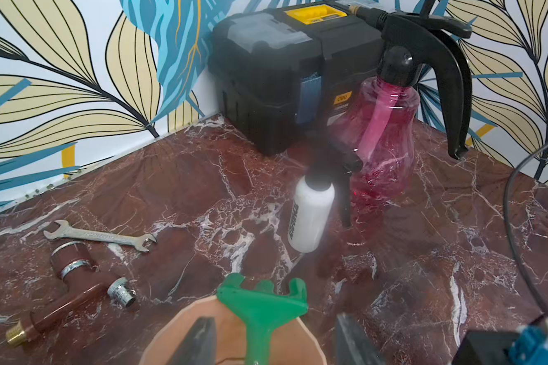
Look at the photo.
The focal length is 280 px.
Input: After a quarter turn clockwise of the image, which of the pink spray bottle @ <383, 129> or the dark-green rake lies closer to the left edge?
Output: the dark-green rake
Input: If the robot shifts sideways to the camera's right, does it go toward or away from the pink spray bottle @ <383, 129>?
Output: toward
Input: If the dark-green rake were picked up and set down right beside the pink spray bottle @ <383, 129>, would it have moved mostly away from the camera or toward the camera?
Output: away from the camera
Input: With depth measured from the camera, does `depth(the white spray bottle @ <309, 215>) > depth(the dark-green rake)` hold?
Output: yes
